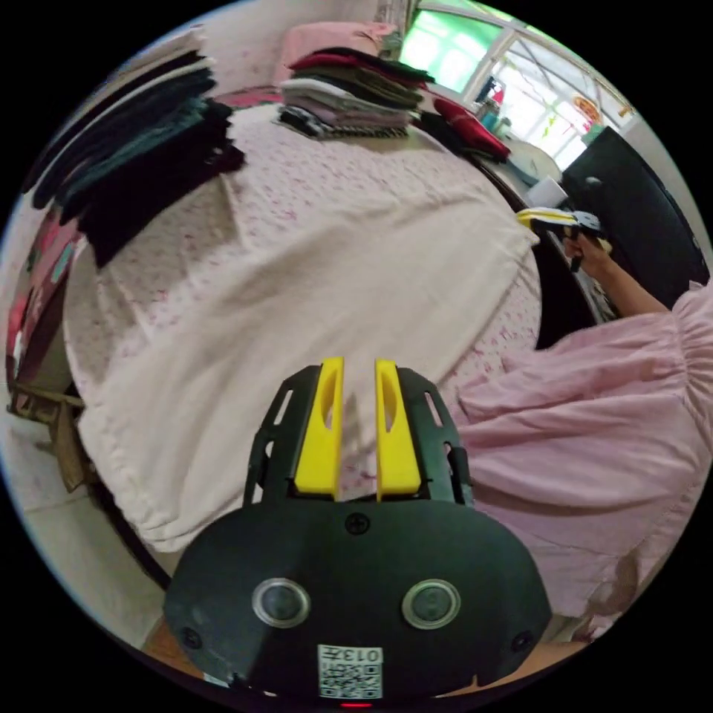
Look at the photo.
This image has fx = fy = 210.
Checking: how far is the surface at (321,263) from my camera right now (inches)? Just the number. 11.2
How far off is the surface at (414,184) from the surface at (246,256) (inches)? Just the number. 16.9
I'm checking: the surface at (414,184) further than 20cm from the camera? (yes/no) Yes
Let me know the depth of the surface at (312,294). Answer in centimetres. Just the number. 27.1
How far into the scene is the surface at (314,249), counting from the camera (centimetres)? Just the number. 28.6
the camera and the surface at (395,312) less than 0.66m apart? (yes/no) Yes
